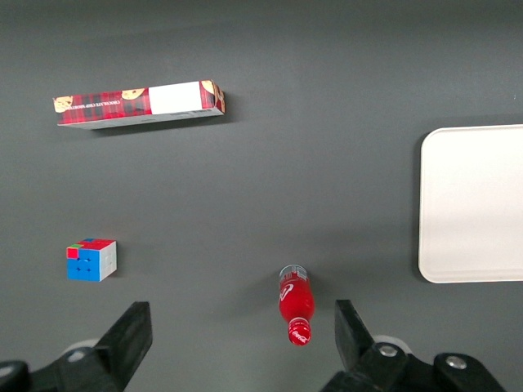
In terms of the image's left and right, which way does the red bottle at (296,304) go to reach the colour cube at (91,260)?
left
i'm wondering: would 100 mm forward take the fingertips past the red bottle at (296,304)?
no
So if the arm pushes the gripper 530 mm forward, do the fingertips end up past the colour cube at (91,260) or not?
yes
